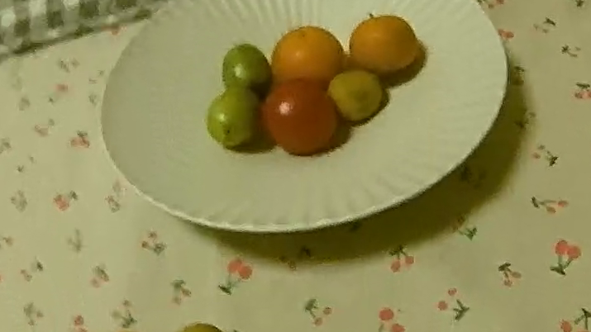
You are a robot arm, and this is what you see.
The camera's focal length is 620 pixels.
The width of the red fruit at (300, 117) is four centimetres.
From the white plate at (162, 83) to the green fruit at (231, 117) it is six centimetres.
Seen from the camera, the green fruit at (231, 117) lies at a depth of thirty-one centimetres.
